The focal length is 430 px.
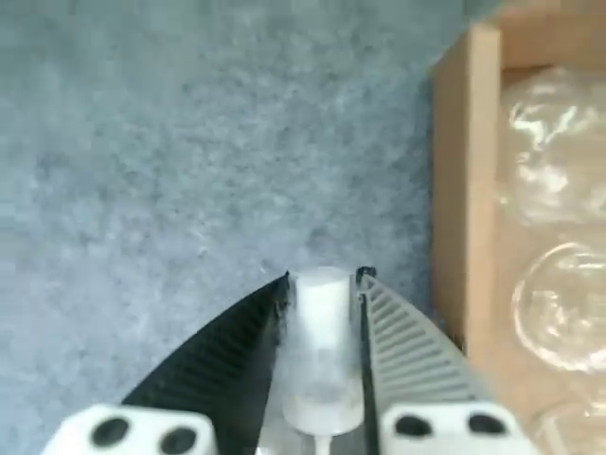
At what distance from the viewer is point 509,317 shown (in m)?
0.13

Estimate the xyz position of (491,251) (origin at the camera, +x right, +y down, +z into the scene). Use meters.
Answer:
(0.037, 0.005, 0.085)

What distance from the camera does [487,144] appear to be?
80 mm

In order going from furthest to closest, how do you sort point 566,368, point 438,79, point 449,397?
point 566,368
point 438,79
point 449,397

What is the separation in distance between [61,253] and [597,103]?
0.520ft

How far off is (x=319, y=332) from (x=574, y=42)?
94mm

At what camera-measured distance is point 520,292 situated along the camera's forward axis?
0.12m

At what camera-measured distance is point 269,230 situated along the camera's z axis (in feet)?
0.42

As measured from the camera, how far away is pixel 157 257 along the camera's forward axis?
132 mm

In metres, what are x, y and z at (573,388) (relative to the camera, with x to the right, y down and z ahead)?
(0.081, 0.048, 0.128)

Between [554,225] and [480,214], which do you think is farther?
[554,225]

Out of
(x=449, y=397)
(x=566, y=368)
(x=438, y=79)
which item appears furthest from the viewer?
(x=566, y=368)

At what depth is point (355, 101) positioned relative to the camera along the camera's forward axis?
119 millimetres

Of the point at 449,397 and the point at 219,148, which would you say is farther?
the point at 219,148

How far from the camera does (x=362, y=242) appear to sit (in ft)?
0.41

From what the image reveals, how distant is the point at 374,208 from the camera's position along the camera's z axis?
0.408 feet

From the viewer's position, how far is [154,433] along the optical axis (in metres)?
0.07

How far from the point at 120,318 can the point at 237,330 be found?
0.05 meters

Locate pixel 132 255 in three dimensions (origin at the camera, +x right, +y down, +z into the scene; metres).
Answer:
(-0.053, 0.009, 0.133)

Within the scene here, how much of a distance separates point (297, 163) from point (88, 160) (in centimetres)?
6.2

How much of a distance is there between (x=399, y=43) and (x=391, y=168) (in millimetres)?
33

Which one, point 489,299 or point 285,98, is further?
point 285,98

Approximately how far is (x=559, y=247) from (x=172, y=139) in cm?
11.4
